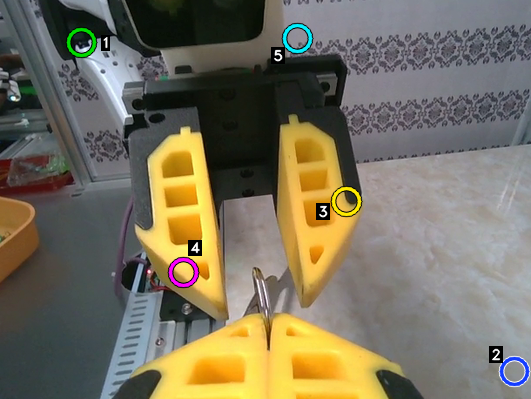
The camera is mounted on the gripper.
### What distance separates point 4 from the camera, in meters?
0.107 meters

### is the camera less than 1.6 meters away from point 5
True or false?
true

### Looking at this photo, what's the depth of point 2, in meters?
0.341 meters

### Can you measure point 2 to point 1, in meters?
0.604 meters

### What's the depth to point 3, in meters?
0.120 meters

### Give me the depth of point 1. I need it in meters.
0.414 meters

